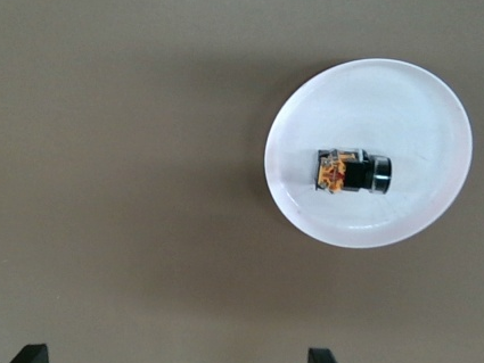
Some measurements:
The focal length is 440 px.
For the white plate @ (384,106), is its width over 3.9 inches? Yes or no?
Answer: yes
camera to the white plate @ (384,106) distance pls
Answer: approximately 15.7 inches
